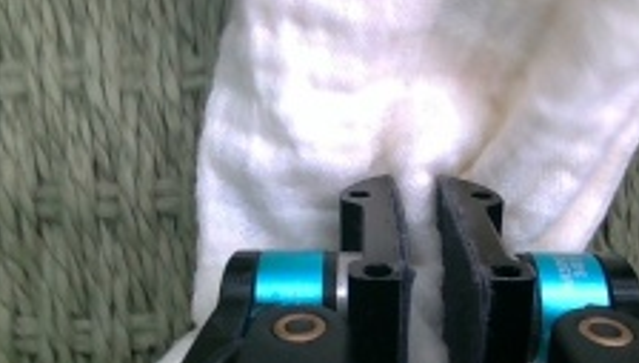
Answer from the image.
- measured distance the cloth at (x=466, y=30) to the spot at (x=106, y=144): 7.2 cm
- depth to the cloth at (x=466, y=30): 12.1 cm
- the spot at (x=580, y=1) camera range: 11.9 cm
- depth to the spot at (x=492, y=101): 10.6 cm
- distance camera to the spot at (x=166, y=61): 11.8 cm
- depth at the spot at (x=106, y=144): 11.8 cm
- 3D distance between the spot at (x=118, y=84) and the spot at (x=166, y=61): 1.0 cm
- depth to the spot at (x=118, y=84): 11.7 cm
